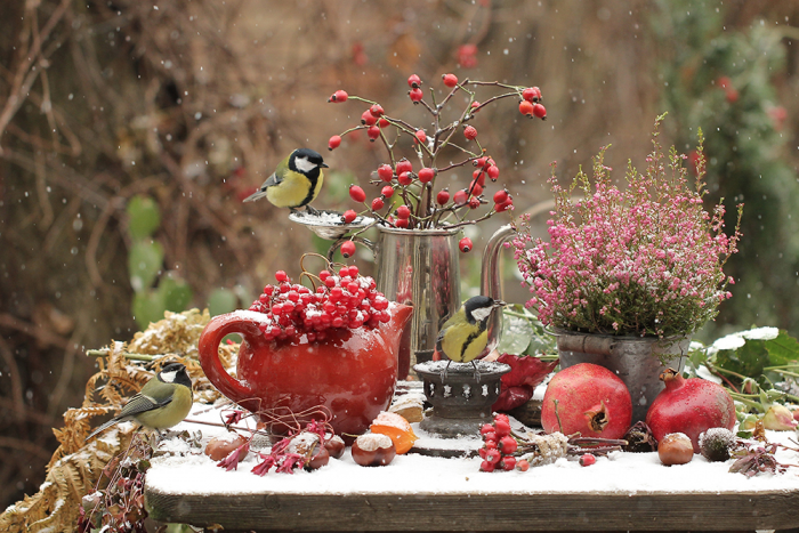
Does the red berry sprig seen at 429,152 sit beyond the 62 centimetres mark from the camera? Yes.
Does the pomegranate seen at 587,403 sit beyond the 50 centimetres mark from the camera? Yes.
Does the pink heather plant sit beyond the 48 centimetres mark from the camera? Yes.
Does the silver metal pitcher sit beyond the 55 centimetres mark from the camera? Yes.
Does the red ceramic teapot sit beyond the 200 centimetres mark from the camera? No.
